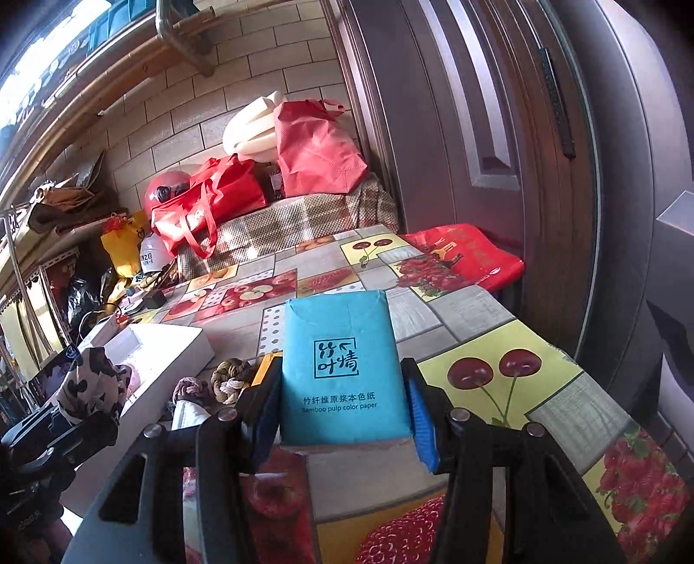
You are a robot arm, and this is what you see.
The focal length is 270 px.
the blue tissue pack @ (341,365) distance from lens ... 0.104 m.
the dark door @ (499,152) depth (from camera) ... 0.480 m.
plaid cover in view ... Yes.
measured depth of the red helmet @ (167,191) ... 0.790 m.
